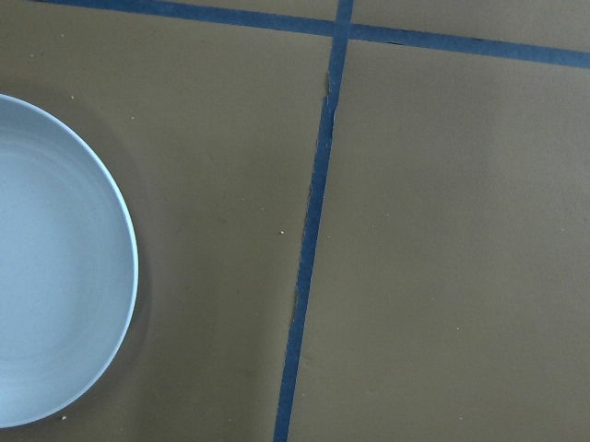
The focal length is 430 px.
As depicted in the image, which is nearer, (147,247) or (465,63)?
(465,63)

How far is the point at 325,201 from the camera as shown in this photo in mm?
292

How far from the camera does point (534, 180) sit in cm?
28.3

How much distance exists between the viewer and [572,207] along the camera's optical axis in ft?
0.93

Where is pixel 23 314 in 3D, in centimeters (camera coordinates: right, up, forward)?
(-19.4, -6.7, 30.2)

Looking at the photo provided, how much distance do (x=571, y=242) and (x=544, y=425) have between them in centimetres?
12.9

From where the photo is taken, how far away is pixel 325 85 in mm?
287

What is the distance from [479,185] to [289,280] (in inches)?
5.68

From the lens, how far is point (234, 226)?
11.70 inches

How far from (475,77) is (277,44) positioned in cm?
13.3

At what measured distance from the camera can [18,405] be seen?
0.953 feet

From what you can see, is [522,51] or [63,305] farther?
[63,305]

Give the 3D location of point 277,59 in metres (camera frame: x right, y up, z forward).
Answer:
(-0.013, 0.108, 0.288)

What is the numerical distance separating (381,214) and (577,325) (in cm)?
15.3

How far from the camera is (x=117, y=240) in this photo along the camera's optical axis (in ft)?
0.95

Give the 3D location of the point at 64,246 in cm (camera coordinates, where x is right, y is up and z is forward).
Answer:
(-16.2, -1.9, 29.8)

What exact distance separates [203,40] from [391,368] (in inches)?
10.26

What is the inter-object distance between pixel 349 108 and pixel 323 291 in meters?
0.13

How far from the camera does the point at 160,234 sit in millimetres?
301

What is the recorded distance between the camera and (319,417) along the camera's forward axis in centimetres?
30.3
